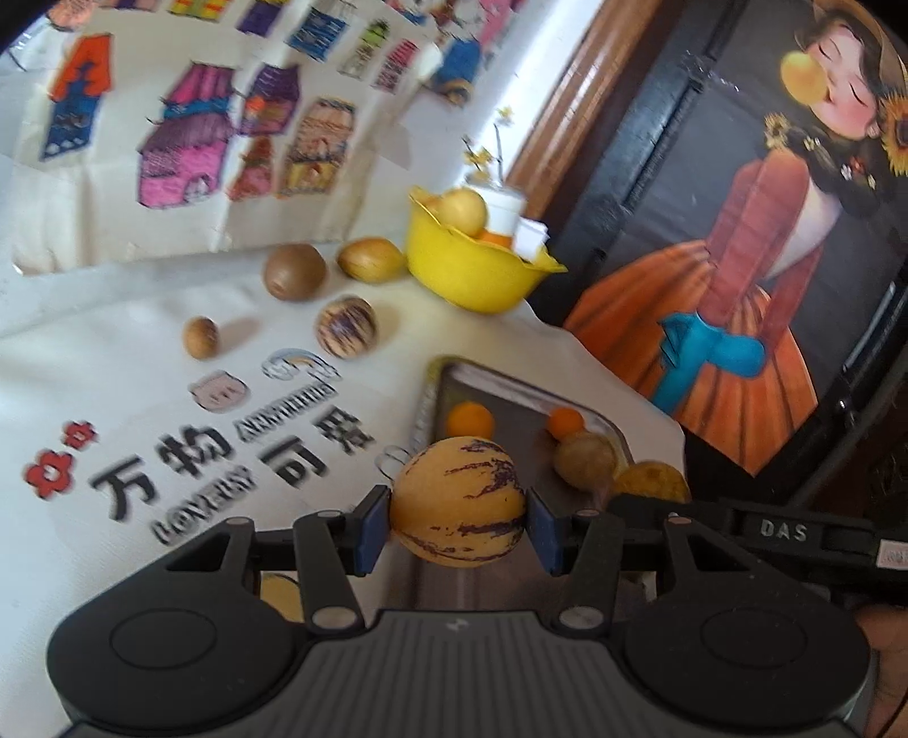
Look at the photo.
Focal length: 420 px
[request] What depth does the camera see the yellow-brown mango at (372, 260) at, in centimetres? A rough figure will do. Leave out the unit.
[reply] 44
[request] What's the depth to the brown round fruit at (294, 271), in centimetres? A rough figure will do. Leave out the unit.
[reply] 34
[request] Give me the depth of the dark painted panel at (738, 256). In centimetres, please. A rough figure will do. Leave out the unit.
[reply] 67
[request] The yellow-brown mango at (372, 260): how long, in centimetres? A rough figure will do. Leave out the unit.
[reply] 8
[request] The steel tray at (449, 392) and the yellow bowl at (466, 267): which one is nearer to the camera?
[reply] steel tray
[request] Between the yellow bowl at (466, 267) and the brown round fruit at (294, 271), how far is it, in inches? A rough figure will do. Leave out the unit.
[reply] 8
